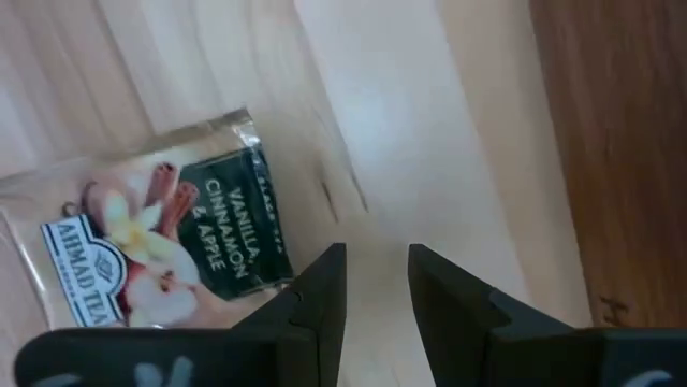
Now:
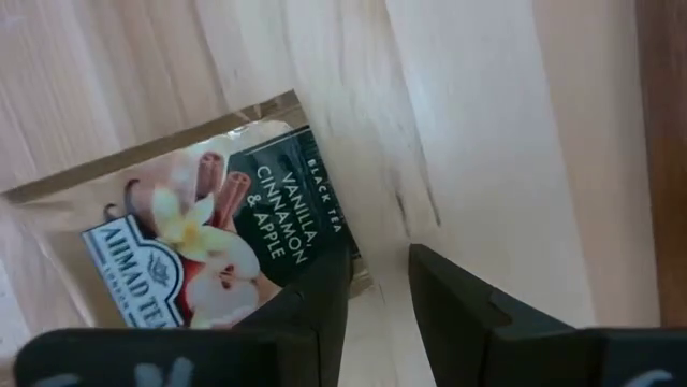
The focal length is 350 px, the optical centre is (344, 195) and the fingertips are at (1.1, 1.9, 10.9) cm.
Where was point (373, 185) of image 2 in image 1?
[297, 174]
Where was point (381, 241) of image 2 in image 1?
[307, 227]
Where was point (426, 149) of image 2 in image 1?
[351, 147]
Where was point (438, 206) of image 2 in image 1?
[364, 193]
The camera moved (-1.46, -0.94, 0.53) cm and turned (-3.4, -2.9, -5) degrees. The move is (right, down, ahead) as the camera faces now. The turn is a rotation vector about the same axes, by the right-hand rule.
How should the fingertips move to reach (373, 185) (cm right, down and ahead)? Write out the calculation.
Match in image 1: (297, 174)
Lens distortion: small
Corrected for the turn = (297, 174) rotated by (3.4, 2.9, 5) degrees = (318, 150)
Parallax in x = 318 - 373 = -55 px
Pixels from centre = 318 - 344 = -26 px
Depth = (focal length * move right - pixels from centre * move ahead) / parallax = (350 * (-1.46) - (-26) * 0.53) / (-55) = (-511 - (-13.78)) / (-55) = -497.22 / (-55) = 9.0 cm
Right of the camera = (x - centre x) * depth / focal length = (373 - 344) * 9.0 / 350 = 0.7 cm
Down from the camera = (y - centre y) * depth / focal length = (185 - 195) * 9.0 / 350 = -0.3 cm
From the fingertips = (right, down, depth) - fingertips = (0.7, -0.3, 9.0) - (1.1, 1.9, 10.9) = (-0.4, -2.2, -1.9) cm
Is that point where the fingertips would close? no
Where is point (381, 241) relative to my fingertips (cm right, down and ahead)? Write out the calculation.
Match in image 1: (307, 227)
Lens distortion: small
Corrected for the turn = (307, 227) rotated by (3.4, 2.9, 5) degrees = (323, 204)
Parallax in x = 323 - 381 = -58 px
Pixels from centre = 323 - 344 = -21 px
Depth = (focal length * move right - pixels from centre * move ahead) / parallax = (350 * (-1.46) - (-21) * 0.53) / (-58) = (-511 - (-11.13)) / (-58) = -499.87 / (-58) = 8.6 cm
Right of the camera = (x - centre x) * depth / focal length = (381 - 344) * 8.6 / 350 = 0.9 cm
Down from the camera = (y - centre y) * depth / focal length = (241 - 195) * 8.6 / 350 = 1.1 cm
From the fingertips = (right, down, depth) - fingertips = (0.9, 1.1, 8.6) - (1.1, 1.9, 10.9) = (-0.2, -0.8, -2.3) cm
Is that point where the fingertips would close? maybe
